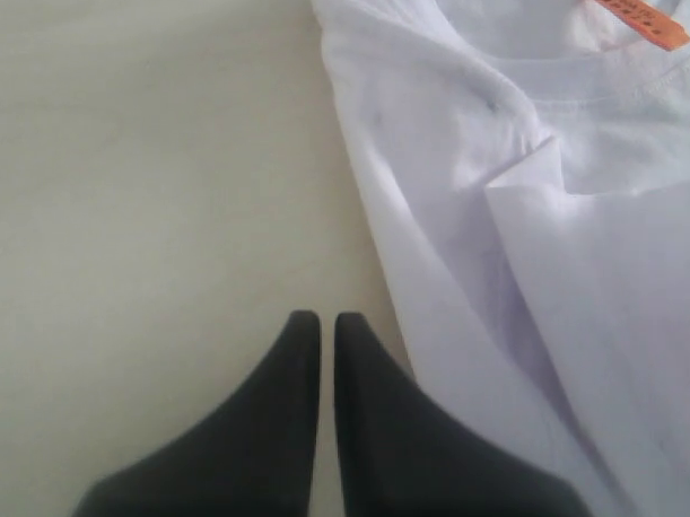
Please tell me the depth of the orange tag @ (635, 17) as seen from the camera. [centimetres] 20 centimetres.
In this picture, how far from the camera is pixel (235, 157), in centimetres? 19 centimetres.
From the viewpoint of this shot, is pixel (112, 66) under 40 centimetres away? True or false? True.
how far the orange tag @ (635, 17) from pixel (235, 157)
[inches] 6 inches.
